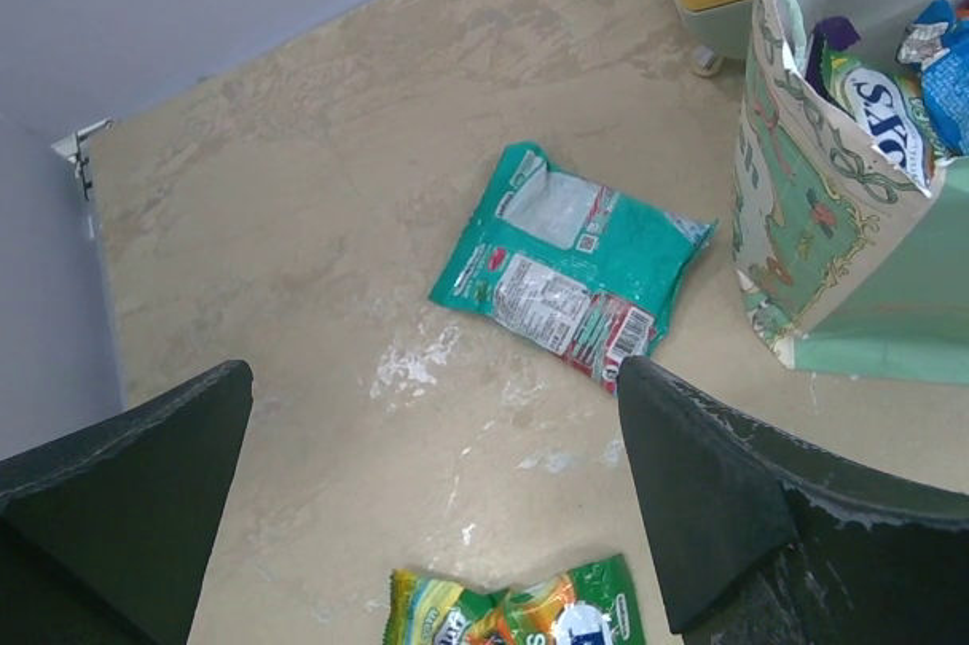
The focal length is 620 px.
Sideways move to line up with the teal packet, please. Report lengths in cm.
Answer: right by 7.6
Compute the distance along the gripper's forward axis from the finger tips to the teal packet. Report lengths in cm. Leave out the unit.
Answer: 19.5
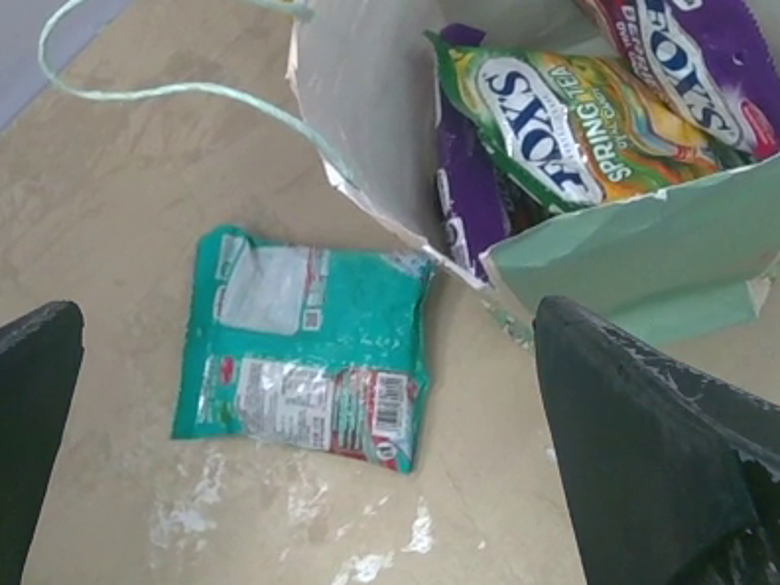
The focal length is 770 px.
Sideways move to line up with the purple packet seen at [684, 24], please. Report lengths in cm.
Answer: right by 14.8
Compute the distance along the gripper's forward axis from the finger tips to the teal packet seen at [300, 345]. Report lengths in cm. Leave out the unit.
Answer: 15.5
